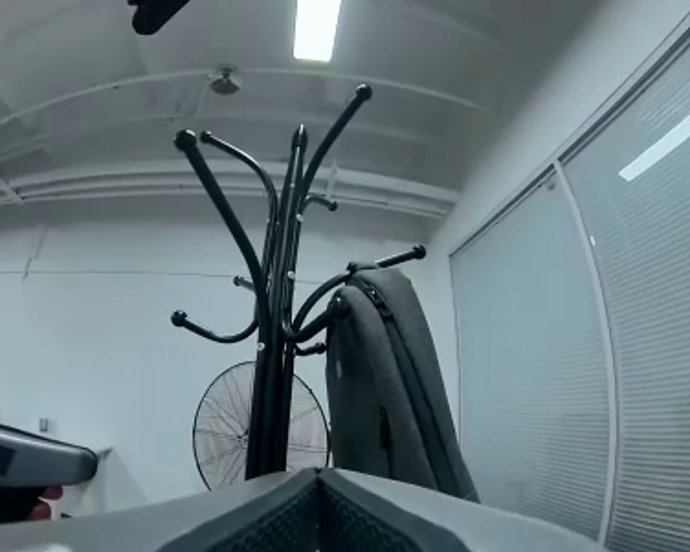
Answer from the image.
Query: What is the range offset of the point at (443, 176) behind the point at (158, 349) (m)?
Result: 0.67 meters
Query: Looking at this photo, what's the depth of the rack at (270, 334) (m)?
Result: 0.32 meters
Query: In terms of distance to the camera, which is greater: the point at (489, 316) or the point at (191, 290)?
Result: the point at (191, 290)
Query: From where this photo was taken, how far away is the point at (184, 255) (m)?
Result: 1.92 meters
